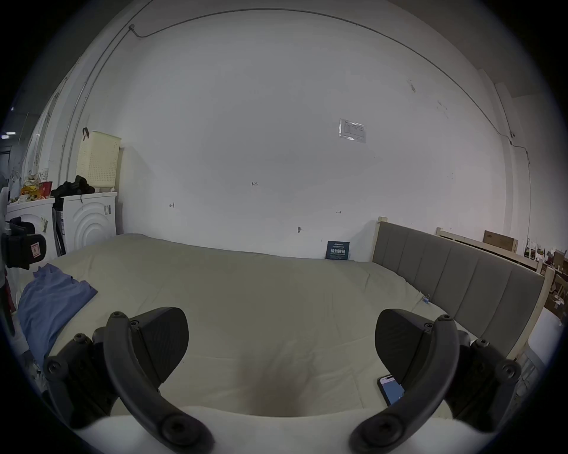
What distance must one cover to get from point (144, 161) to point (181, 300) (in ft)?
4.134

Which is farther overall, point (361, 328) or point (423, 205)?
point (423, 205)

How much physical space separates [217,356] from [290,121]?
1.294 meters

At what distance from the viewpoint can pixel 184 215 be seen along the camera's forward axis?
1106mm

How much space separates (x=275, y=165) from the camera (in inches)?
42.69

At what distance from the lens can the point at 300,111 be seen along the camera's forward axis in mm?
1019

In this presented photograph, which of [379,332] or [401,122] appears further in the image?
[401,122]

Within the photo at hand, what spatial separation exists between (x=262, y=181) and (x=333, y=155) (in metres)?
0.536

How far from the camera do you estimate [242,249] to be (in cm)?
116.0

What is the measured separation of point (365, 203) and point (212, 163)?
114.7cm

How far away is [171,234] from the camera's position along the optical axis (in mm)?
1122

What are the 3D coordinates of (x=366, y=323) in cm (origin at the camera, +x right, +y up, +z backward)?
(27.4, -32.0, -45.8)

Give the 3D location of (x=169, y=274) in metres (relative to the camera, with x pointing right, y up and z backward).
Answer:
(-0.509, -0.210, -0.615)

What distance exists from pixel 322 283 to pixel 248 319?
0.404 meters

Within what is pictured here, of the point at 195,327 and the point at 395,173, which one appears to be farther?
the point at 395,173

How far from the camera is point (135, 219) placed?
1.086m

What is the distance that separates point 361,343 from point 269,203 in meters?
0.952

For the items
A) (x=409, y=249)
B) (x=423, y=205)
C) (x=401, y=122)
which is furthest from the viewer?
(x=423, y=205)

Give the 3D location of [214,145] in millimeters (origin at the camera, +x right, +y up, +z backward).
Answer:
(-493, 582, -1036)

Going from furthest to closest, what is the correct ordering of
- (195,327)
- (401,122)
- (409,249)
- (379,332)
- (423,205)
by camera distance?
1. (423,205)
2. (401,122)
3. (409,249)
4. (195,327)
5. (379,332)

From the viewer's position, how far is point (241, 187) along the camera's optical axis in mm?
1097

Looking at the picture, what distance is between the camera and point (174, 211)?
3.602 feet

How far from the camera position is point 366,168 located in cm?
111.2
